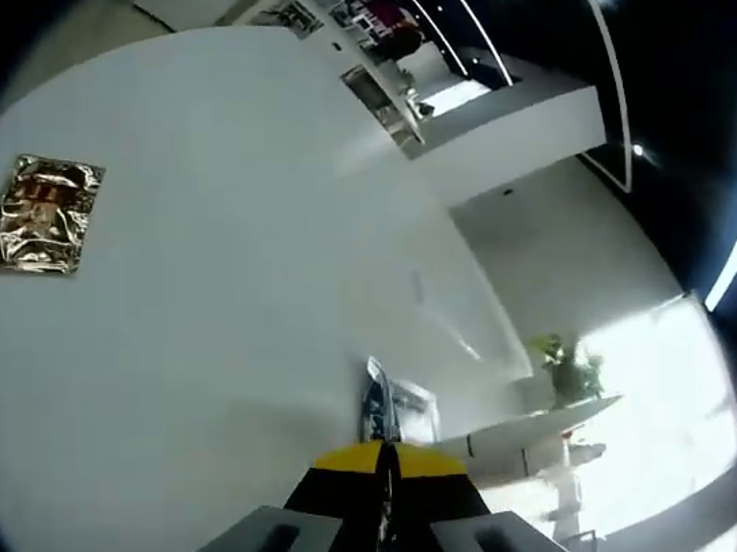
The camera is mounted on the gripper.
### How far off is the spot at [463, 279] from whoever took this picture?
695 mm

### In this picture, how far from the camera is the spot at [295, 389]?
150 mm

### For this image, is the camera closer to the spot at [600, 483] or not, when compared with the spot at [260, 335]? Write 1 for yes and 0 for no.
0

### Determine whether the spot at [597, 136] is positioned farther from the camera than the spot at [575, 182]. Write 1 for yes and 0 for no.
0

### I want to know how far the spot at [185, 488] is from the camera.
74 mm

